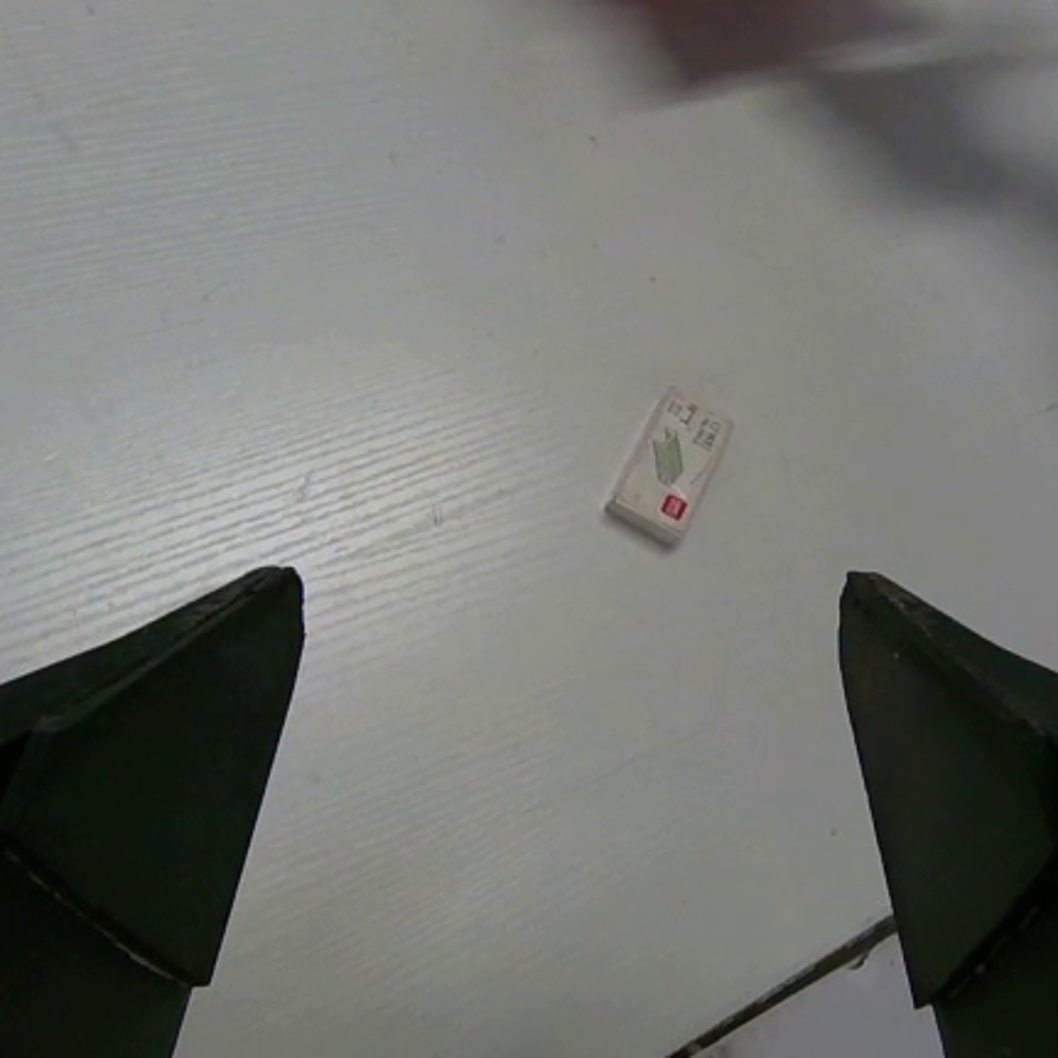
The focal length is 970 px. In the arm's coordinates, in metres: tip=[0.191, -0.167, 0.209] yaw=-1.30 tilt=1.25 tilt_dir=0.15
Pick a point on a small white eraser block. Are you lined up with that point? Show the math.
Small white eraser block: at (681, 447)
Spot straight below the gripper: (389, 720)
Error right in the image ≈ 0.102 m
Error up in the image ≈ 0.106 m
Image right, in the arm's axes = (cos(yaw), sin(yaw)) = (cos(-1.30), sin(-1.30)) = (0.267, -0.964)
Image up, in the arm's axes = (-sin(yaw), cos(yaw)) = (0.964, 0.267)
Move = error right × image right + error up × image up = 0.102 × (0.267, -0.964) + 0.106 × (0.964, 0.267) = (0.129, -0.070) m
Target = tip + move = (0.191, -0.167) + (0.129, -0.070) = (0.320, -0.237) m
Distance to move = √(0.129² + (-0.070)²) = 0.147 m
Lined up (within 0.02 m)? 0.147 ≥ 0.02, so no
